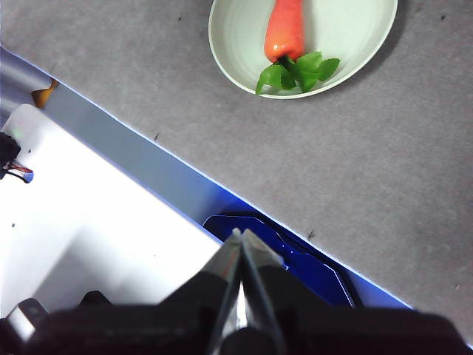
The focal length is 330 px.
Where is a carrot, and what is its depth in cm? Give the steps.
Location: (284, 32)
Opposite edges: (267, 31), (303, 31)
Size in pixels = 303 - 267 = 36 px
True size ≈ 3.7 cm
Depth = focal length × true size / size in pixels = 330 × 3.7 / 36 = 33.9 cm
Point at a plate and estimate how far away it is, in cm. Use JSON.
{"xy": [349, 29], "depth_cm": 35.0}
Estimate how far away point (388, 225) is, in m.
0.306
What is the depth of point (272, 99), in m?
0.369
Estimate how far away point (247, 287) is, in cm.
10.8
